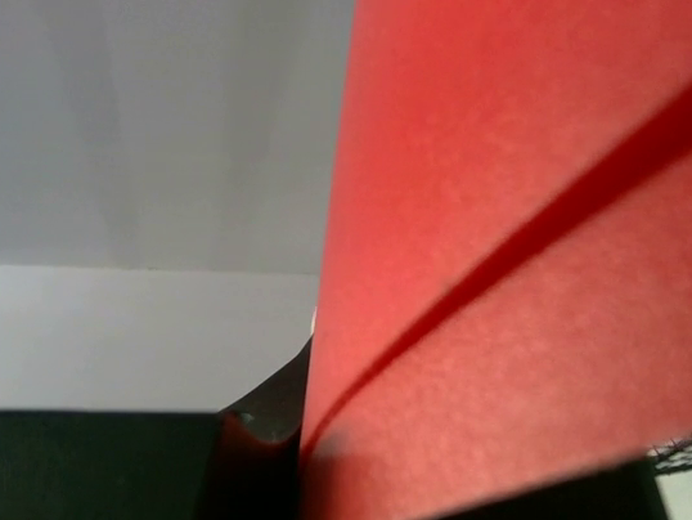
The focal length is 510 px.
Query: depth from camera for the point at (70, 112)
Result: The depth is 636 millimeters.
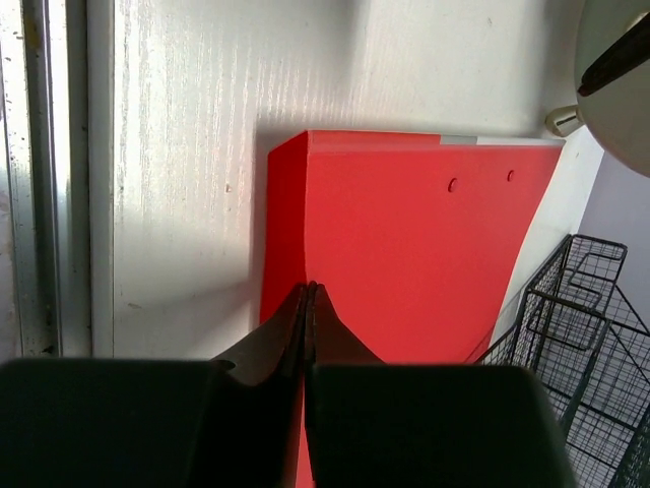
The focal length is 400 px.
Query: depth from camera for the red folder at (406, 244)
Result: The depth is 219 millimeters.
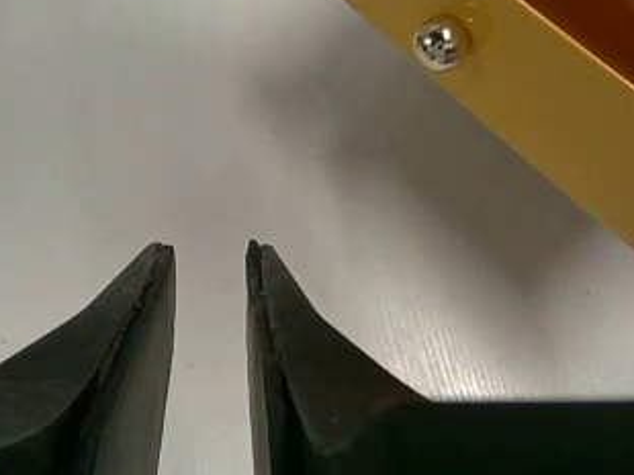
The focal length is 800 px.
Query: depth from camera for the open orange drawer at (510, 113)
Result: The depth is 332 millimeters.
